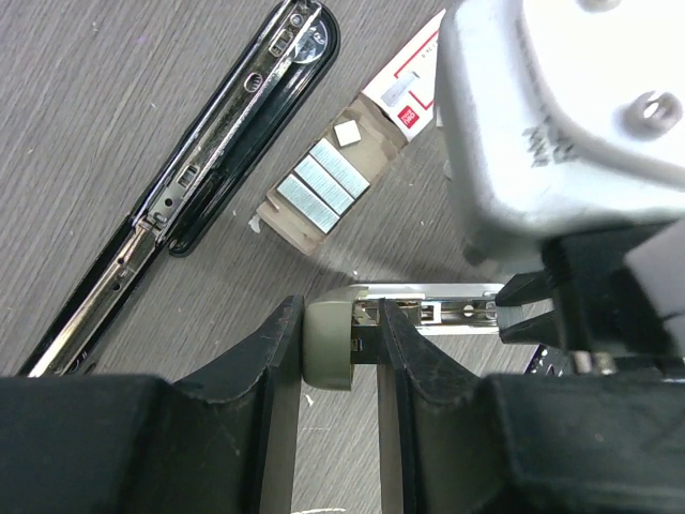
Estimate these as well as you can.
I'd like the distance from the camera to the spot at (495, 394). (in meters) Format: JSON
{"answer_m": 0.037}
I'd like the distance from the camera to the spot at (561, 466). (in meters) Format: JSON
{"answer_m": 0.030}
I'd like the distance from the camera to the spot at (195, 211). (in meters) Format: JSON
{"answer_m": 0.212}
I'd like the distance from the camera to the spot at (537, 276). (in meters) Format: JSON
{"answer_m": 0.175}
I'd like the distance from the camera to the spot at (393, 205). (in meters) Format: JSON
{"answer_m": 0.246}
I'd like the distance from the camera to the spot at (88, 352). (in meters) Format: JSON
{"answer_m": 0.198}
